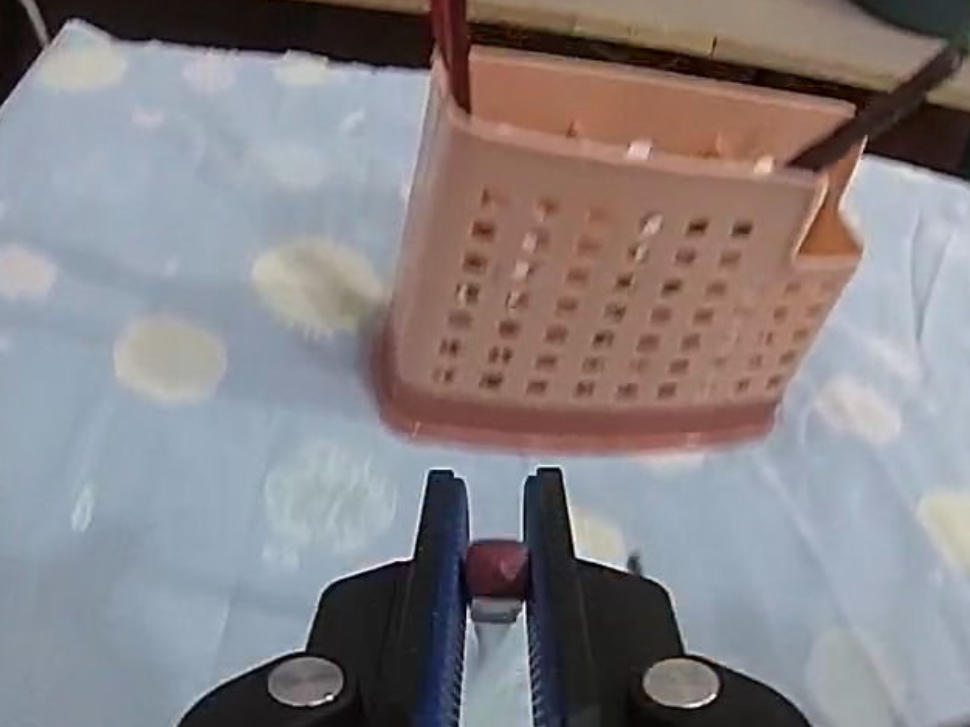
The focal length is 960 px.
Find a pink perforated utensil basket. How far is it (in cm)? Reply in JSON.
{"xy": [589, 295], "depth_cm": 34.8}
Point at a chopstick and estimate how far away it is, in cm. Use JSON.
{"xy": [882, 112], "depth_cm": 31.0}
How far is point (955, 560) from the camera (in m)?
0.378
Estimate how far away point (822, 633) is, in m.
0.340
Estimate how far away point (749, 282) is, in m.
0.359
